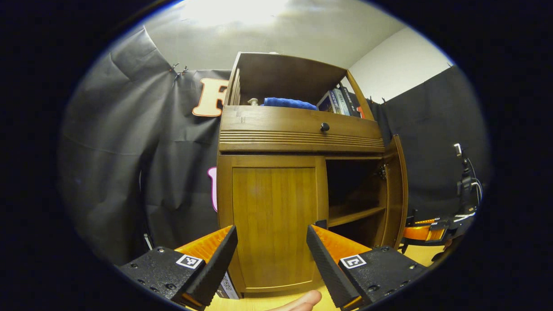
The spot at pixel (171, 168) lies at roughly 53.9 centimeters from the camera.
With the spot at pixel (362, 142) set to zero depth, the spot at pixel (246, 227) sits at -12.1 centimeters.
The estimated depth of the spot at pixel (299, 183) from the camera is 33.4 centimeters.
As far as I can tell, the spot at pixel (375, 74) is 125.3 centimeters from the camera.
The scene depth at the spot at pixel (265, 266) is 25.8 centimeters.
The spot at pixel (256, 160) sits 32.4 centimeters from the camera.
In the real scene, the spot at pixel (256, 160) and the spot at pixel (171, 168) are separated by 49.7 centimeters, point to point.
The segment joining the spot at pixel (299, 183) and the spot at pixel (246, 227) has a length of 17.2 centimeters.
